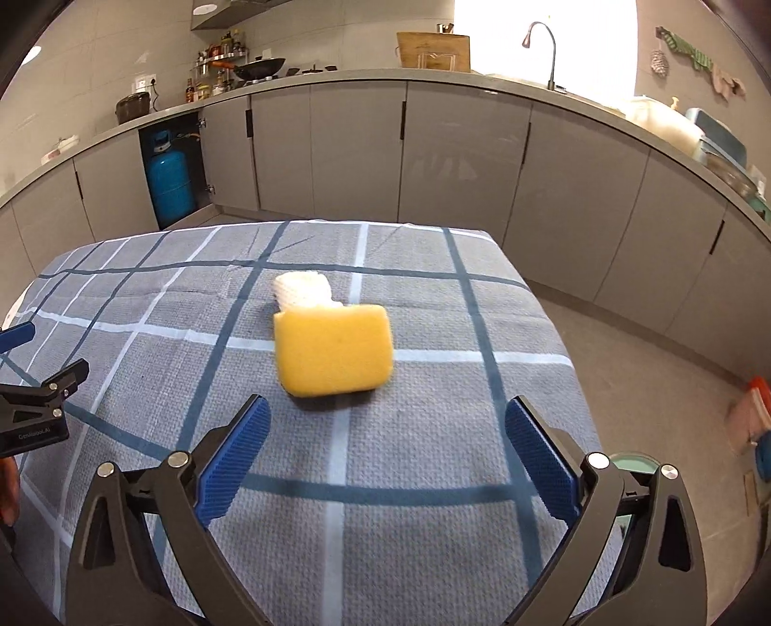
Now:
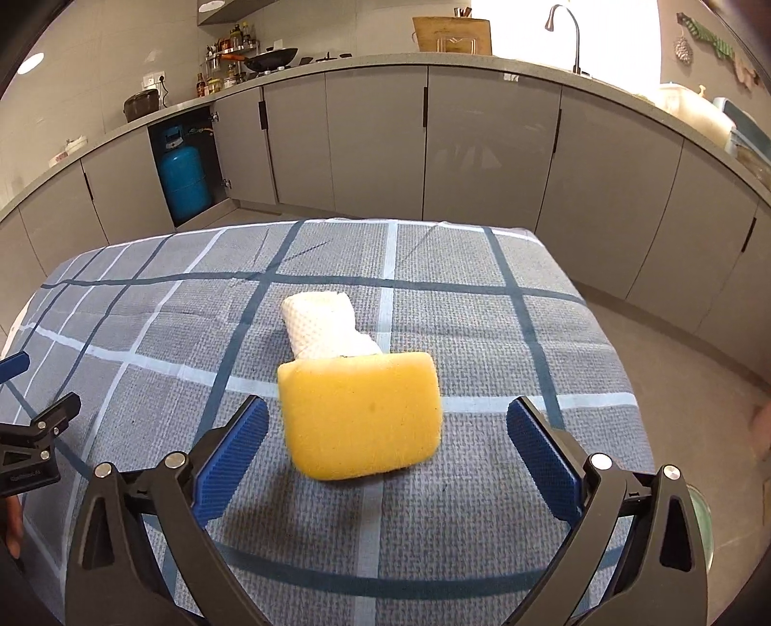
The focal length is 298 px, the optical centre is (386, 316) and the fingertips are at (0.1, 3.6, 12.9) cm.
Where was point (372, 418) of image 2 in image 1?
[340, 349]
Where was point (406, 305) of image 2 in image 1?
[372, 285]
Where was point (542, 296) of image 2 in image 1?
[487, 281]
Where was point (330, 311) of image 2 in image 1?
[311, 285]
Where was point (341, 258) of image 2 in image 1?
[321, 250]
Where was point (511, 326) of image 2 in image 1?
[457, 301]
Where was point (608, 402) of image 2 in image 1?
[542, 360]
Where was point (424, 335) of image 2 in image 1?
[385, 307]
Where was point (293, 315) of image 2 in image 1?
[282, 288]
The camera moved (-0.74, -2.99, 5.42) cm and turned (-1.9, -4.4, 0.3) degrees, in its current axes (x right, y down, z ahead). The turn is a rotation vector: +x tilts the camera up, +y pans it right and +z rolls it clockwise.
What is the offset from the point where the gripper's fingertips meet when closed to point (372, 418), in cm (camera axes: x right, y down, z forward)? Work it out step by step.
Match in image 1: (340, 349)
Lens distortion: small
Without the rotation = (340, 349) rotated by (1.9, 4.4, -0.3) degrees = (363, 339)
Disparity in y = 339 − 418 = -79 px
Pixels from centre = 339 − 316 = 23 px
Depth = (focal length × move down − pixels from centre × move ahead) / disparity = (298 × (-2.99) − 23 × 5.42) / (-79) = (-891.02 − 124.66) / (-79) = -1015.68 / (-79) = 12.9 cm
Right of the camera ≈ -0.6 cm
Down from the camera ≈ 4.6 cm
Offset = (right, down, depth) − fingertips = (-0.6, 4.6, 12.9) − (0.1, 3.6, 12.9) = (-0.7, 1.0, 0.0) cm
Between the fingers? yes
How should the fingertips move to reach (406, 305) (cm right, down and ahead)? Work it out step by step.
Match in image 1: (372, 285)
Lens distortion: small
Without the rotation = (372, 285) rotated by (1.9, 4.4, -0.3) degrees = (395, 275)
Disparity in y = 275 − 305 = -30 px
Pixels from centre = 275 − 316 = -41 px
Depth = (focal length × move down − pixels from centre × move ahead) / disparity = (298 × (-2.99) − (-41) × 5.42) / (-30) = (-891.02 − (-222.22)) / (-30) = -668.8 / (-30) = 22.3 cm
Right of the camera = (x − centre x) × depth / focal length = (406 − 386) × 22.3 / 298 = 1.5 cm
Down from the camera = (y − centre y) × depth / focal length = (305 − 316) × 22.3 / 298 = -0.8 cm
Offset = (right, down, depth) − fingertips = (1.5, -0.8, 22.3) − (0.1, 3.6, 12.9) = (1.4, -4.4, 9.4) cm
Between the fingers? no
